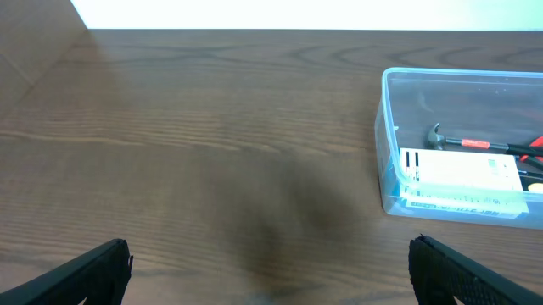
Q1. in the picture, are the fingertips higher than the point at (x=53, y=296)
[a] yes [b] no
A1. a

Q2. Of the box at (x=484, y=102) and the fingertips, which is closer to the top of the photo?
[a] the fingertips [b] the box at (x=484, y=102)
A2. b

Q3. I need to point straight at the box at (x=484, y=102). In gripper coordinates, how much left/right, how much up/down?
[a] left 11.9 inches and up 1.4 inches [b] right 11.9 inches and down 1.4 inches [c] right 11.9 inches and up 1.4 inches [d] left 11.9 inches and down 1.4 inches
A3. b

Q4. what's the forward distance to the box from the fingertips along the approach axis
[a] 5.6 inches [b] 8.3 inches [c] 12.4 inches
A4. c

